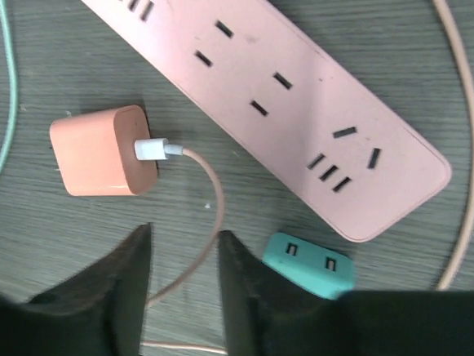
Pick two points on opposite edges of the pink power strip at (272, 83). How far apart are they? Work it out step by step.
True span ≈ 4.3 cm
Edges: (228, 133), (311, 40)
Apparent span = sqrt((311 - 228)^2 + (133 - 40)^2) = 125 px
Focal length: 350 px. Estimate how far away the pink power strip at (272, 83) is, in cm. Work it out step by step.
Distance = focal length * true span / apparent span = 350 * 4.3 / 125 = 12.0 cm
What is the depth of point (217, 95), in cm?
13.6
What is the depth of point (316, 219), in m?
0.167
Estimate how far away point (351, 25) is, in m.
0.134
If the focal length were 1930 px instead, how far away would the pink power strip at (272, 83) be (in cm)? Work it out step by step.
Distance = focal length * true span / apparent span = 1930 * 4.3 / 125 = 66.4 cm
